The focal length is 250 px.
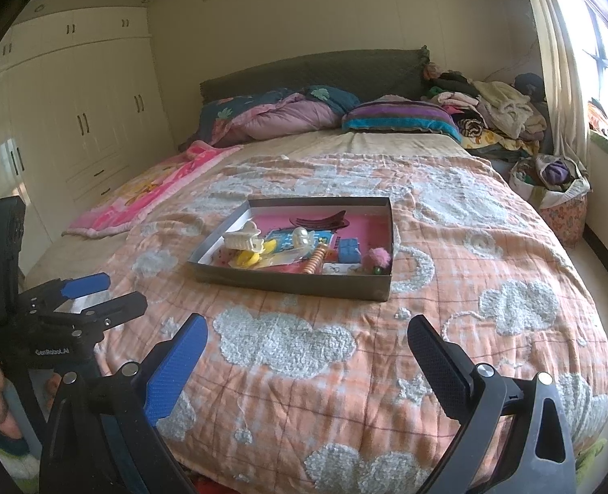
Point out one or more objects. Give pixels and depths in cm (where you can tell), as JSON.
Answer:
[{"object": "blue block", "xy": [347, 249], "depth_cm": 34.8}, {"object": "bag", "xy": [560, 201]}, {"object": "dark hair clip", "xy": [319, 221], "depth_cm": 46.0}, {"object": "shallow grey box", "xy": [289, 284], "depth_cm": 31.9}, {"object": "pink pompom", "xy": [379, 257], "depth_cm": 29.5}, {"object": "beaded spiral", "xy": [315, 259], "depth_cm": 35.3}]

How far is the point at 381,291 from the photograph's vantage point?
28.7 cm

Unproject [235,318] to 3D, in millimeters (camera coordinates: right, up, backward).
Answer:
(-91, -95, -311)

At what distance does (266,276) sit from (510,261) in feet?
1.24

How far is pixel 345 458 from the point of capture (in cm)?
16.6

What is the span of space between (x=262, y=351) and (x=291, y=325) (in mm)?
49

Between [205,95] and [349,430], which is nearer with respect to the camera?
[349,430]

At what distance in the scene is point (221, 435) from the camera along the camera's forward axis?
0.20m

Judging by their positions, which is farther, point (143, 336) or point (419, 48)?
point (419, 48)

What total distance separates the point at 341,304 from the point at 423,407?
0.16 meters

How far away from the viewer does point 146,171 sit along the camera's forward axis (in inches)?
55.28

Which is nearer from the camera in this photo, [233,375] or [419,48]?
[233,375]

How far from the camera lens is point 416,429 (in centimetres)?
16.3

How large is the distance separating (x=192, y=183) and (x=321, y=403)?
0.93 meters

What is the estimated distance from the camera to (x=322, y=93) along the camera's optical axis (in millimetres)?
1253

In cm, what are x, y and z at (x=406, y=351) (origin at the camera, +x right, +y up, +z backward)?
(10.8, -11.1, -23.2)

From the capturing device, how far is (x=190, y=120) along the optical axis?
2411 millimetres

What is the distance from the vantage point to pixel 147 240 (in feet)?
1.78
